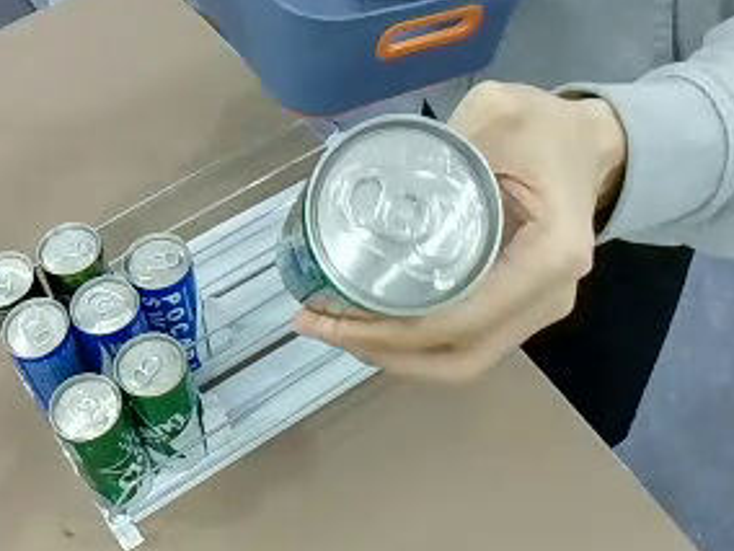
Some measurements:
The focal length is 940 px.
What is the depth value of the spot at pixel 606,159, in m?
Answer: The spot at pixel 606,159 lies at roughly 0.406 m from the camera.
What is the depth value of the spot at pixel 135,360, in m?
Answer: The spot at pixel 135,360 lies at roughly 0.634 m from the camera.
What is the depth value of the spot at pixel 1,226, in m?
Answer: The spot at pixel 1,226 lies at roughly 0.883 m from the camera.
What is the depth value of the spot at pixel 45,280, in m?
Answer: The spot at pixel 45,280 lies at roughly 0.723 m from the camera.
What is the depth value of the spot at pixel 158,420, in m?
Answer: The spot at pixel 158,420 lies at roughly 0.643 m from the camera.
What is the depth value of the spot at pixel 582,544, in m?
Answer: The spot at pixel 582,544 lies at roughly 0.707 m from the camera.
